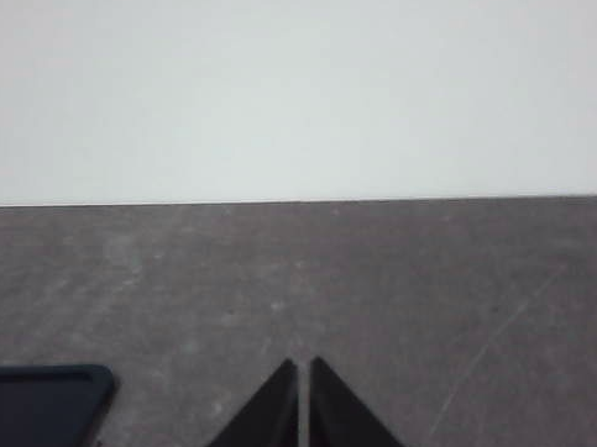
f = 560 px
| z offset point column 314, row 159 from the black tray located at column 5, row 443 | 0.375 m. |
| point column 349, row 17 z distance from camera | 0.652 m. |
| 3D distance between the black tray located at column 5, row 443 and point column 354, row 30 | 0.538 m. |
